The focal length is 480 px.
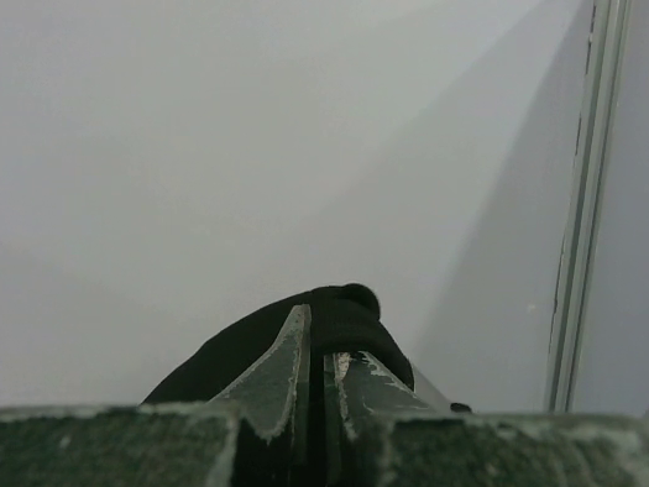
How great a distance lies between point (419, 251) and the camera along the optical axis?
0.525 metres

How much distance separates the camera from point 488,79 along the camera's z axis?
551 mm

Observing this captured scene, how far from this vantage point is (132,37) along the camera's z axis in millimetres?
348

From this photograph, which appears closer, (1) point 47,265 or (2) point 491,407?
(1) point 47,265

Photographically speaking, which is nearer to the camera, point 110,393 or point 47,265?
point 47,265

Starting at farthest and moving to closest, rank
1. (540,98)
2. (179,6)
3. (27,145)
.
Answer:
(540,98), (179,6), (27,145)

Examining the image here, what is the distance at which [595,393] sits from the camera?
679mm

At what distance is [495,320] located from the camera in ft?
2.039

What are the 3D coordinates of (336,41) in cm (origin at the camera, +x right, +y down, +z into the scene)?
(1.1, -18.2, 43.8)

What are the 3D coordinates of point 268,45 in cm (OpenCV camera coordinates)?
(-4.6, -16.5, 40.4)

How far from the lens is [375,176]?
1.571 ft

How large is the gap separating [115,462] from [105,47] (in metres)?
0.371

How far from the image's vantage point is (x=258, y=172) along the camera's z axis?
16.21 inches

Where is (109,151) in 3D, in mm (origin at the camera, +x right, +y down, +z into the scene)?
(-155, -66, 349)

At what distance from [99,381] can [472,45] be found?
49.4cm

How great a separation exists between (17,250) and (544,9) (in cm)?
61.6

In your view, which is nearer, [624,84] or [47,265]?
[47,265]

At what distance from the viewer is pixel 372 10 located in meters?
0.454

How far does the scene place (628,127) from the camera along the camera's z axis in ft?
2.068

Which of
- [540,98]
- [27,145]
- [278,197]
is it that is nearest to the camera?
[27,145]

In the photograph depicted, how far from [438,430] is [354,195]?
1.438ft

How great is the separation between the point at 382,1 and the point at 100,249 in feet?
1.106

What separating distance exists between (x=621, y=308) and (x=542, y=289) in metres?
0.104
